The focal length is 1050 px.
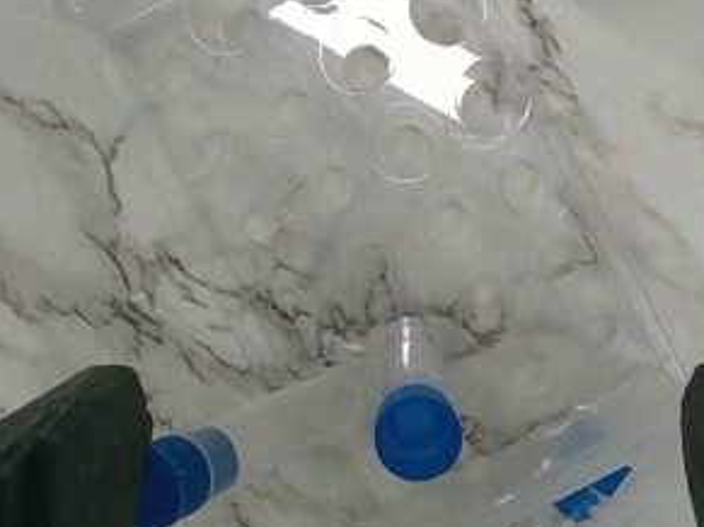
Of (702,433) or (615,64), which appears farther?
(615,64)

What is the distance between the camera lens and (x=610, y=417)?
235mm

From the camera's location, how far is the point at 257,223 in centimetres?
23.7

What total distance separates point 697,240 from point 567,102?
4.3 cm

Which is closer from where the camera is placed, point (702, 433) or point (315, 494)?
point (702, 433)

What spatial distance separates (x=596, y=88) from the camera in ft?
0.756

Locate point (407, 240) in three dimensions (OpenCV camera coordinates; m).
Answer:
(0.013, -0.005, 0.235)

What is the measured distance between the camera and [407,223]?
0.235 meters

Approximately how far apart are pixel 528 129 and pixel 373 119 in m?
0.034

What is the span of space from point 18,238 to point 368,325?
8.0 cm

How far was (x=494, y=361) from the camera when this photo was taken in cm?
23.5

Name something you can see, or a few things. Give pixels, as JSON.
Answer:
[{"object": "clear rack", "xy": [373, 95]}]

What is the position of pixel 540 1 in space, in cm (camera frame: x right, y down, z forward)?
(4.2, -5.8, 23.0)

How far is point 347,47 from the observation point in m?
0.233

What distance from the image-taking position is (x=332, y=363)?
0.780 ft

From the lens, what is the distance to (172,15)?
9.26 inches

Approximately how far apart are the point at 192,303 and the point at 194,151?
0.034 m
